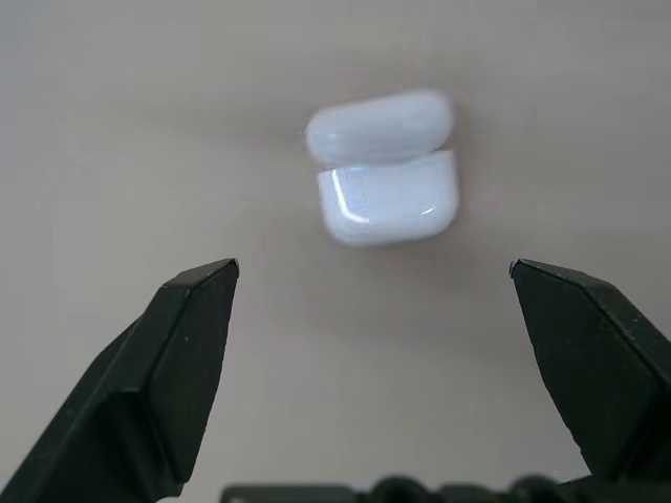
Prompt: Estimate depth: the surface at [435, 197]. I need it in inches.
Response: Looks like 5 inches.

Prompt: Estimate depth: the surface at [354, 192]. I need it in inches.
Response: Looks like 5 inches.

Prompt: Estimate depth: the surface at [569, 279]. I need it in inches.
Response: Looks like 3 inches.

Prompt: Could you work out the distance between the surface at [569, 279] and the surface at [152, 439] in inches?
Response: About 3 inches apart.

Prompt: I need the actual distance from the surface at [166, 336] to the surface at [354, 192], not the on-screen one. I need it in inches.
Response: ~3 inches

